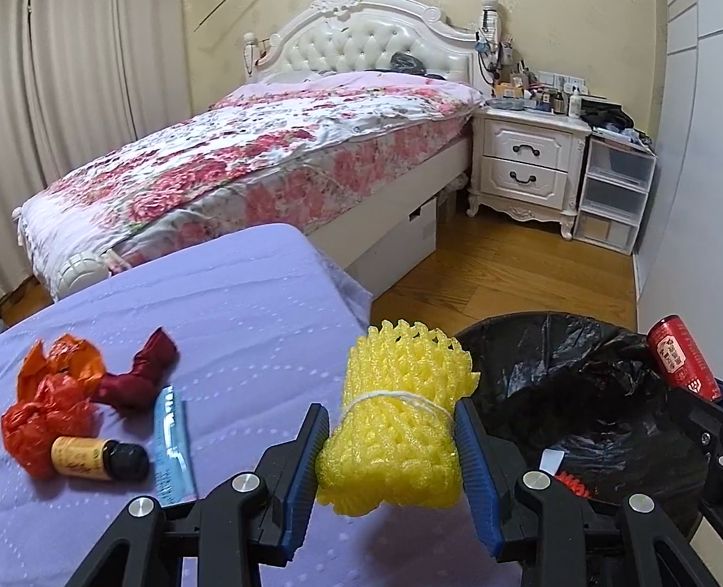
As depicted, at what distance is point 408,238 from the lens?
1.318m

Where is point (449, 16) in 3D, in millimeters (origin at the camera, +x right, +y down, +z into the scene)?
(445, -1571, 1565)

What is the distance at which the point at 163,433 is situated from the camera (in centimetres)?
16.9

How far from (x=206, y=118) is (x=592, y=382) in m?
1.995

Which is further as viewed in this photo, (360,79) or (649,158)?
(360,79)

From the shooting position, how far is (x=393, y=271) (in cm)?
130.9

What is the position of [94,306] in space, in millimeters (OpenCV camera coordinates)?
(-272, 7, 297)

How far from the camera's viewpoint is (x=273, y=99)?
1.811 metres

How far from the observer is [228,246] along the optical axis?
35.4 cm

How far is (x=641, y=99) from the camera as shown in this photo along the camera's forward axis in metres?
1.250

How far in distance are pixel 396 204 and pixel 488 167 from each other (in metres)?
0.689

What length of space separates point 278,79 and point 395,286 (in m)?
1.723

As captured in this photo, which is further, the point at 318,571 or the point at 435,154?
the point at 435,154

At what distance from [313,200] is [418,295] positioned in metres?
0.601

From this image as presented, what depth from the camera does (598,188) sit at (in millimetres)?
1360

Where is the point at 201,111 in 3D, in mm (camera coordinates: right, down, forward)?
(-1441, -1640, 2733)

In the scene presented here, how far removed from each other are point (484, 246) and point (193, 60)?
2.855 metres

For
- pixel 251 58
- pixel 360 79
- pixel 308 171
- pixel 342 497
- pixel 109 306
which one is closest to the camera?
pixel 342 497

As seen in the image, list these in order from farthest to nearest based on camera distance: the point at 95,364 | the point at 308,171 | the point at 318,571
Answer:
1. the point at 308,171
2. the point at 95,364
3. the point at 318,571

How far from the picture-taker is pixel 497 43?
146.7cm

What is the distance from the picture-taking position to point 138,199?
53.5cm
